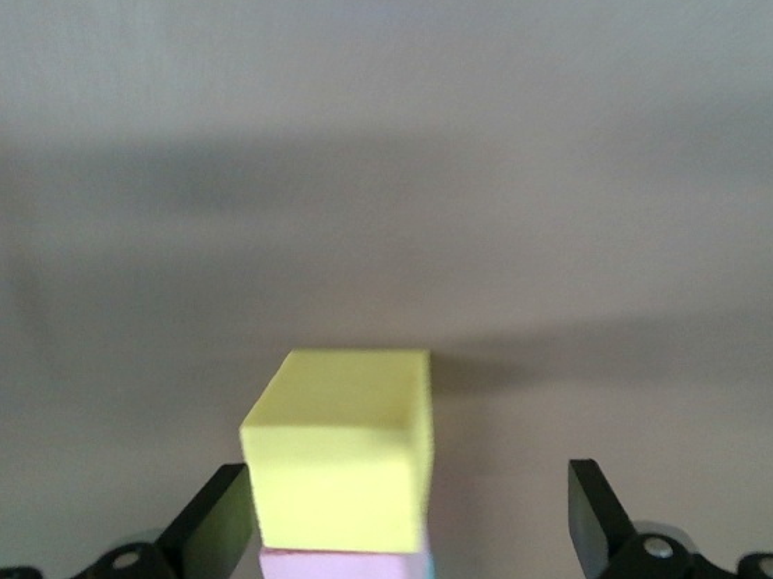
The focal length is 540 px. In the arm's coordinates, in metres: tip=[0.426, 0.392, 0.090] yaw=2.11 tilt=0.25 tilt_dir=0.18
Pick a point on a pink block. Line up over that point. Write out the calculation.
Pink block: at (300, 576)
Spot straight below the gripper: (438, 337)
Error right in the picture ≈ -0.048 m
Error up in the picture ≈ -0.069 m
Picture right, in the arm's axes = (cos(yaw), sin(yaw)) = (cos(2.11), sin(2.11)) = (-0.513, 0.858)
Picture up, in the arm's axes = (-sin(yaw), cos(yaw)) = (-0.858, -0.513)
Move = error right · picture right + error up · picture up = -0.048 · (-0.513, 0.858) + (-0.069) · (-0.858, -0.513) = (0.084, -0.006) m
Goal = tip + move = (0.426, 0.392) + (0.084, -0.006) = (0.510, 0.386) m
Distance to move = √(0.084² + (-0.006)²) = 0.084 m
Lined up to begin with (within 0.02 m)? 0.084 ≥ 0.02, so no
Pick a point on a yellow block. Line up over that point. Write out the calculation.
Yellow block: at (337, 430)
Spot straight below the gripper: (438, 337)
Error right in the picture ≈ -0.028 m
Error up in the picture ≈ -0.003 m
Picture right, in the arm's axes = (cos(yaw), sin(yaw)) = (cos(2.11), sin(2.11)) = (-0.513, 0.858)
Picture up, in the arm's axes = (-sin(yaw), cos(yaw)) = (-0.858, -0.513)
Move = error right · picture right + error up · picture up = -0.028 · (-0.513, 0.858) + (-0.003) · (-0.858, -0.513) = (0.017, -0.022) m
Goal = tip + move = (0.426, 0.392) + (0.017, -0.022) = (0.443, 0.370) m
Distance to move = √(0.017² + (-0.022)²) = 0.028 m
Lined up to begin with (within 0.02 m)? 0.028 ≥ 0.02, so no
